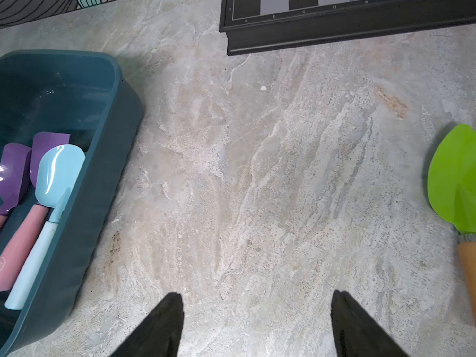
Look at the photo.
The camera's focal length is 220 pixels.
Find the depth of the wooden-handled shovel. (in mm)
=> 224 millimetres
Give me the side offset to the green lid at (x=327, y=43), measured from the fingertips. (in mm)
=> I don't see the green lid anywhere in the frame.
